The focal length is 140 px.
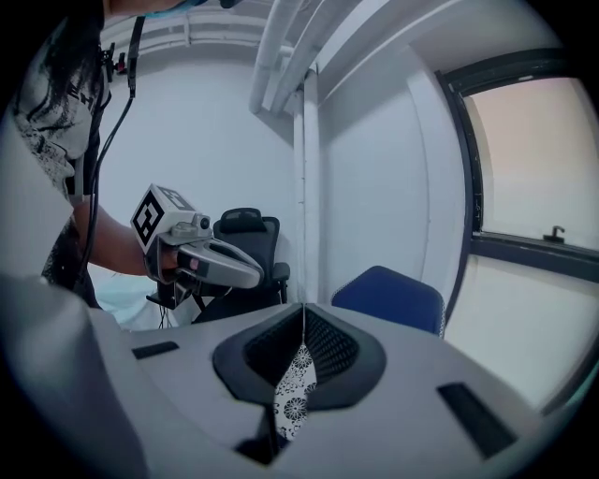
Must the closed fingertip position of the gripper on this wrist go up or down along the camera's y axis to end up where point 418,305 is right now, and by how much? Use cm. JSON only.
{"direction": "down", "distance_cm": 13.2}

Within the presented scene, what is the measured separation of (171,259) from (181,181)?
122.8 centimetres

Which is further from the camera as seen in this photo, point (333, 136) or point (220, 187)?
point (220, 187)

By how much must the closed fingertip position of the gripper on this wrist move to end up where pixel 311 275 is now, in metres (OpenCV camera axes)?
(0.068, 0.201, 0.783)

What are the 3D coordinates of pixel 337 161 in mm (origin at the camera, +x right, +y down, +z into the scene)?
(241, -505, 874)

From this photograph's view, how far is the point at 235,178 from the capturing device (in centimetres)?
108.2

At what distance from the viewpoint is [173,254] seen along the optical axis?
0.136 meters

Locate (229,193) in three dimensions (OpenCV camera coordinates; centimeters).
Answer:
(-60.2, -36.1, 108.3)

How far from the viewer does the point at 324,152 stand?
3.253 feet

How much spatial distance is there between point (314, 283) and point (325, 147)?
3.277 ft

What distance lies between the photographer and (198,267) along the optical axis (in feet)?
0.451

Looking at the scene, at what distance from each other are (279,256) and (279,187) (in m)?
0.645

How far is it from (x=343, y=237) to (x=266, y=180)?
2.721 ft

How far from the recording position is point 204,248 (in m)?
0.160

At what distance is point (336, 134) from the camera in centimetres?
83.3

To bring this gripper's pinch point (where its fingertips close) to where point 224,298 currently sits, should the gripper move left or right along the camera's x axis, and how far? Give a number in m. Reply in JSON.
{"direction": "left", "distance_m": 0.549}

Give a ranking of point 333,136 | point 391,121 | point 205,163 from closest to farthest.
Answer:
point 391,121 < point 333,136 < point 205,163

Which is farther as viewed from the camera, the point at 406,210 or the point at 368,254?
the point at 368,254

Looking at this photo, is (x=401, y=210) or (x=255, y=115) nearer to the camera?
(x=401, y=210)

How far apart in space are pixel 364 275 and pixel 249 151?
1.279m

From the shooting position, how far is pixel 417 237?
45.4 cm

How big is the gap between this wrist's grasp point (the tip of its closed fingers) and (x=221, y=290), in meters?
0.143

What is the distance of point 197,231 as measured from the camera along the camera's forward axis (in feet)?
0.566

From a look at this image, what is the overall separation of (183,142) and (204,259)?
1.404 metres

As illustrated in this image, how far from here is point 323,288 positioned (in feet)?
3.818

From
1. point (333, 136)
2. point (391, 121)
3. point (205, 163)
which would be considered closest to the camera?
point (391, 121)

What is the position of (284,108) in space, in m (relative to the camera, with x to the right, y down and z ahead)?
(-0.164, -1.195, 1.044)
